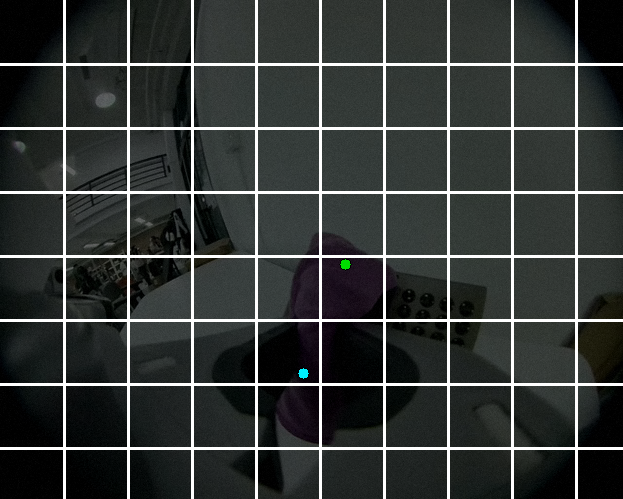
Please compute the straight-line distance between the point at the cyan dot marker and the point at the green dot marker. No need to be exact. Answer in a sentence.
The point at the cyan dot marker and the point at the green dot marker sit about 0.09 m from each other.

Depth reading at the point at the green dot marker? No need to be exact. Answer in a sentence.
From the viewpoint of this photo, the point at the green dot marker is 0.10 m away.

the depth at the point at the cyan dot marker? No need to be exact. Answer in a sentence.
In camera coordinates, the point at the cyan dot marker has a depth of 0.09 m.

